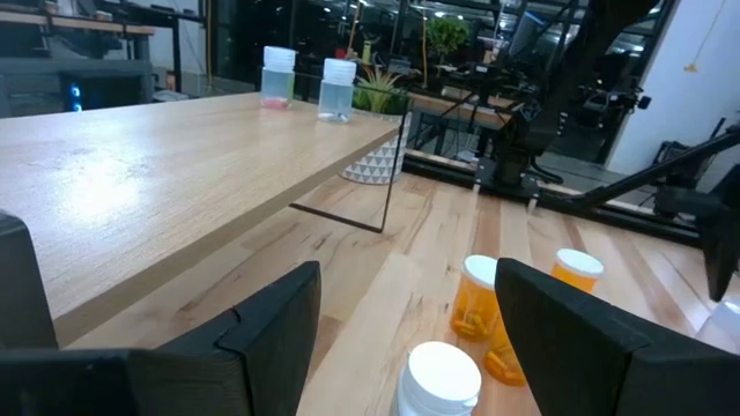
Input: Point (135, 91) and point (485, 37): which of them is farther from the lens?
Output: Point (135, 91).
Input: Point (554, 191) and point (19, 98): which of them is farther from the lens?
Output: Point (19, 98).
Input: Point (427, 65) and point (645, 279): which of them is farther from the lens?
Output: Point (427, 65).
Input: What's the distance from my viewpoint to point (89, 54), in feet?
Output: About 10.0 feet.
Input: Using depth, how far is point (427, 65) from point (485, 37), in feet?
Output: About 1.4 feet.
Input: What's the length of the vector from point (554, 191) to point (19, 98), in feet?
Output: About 11.2 feet.
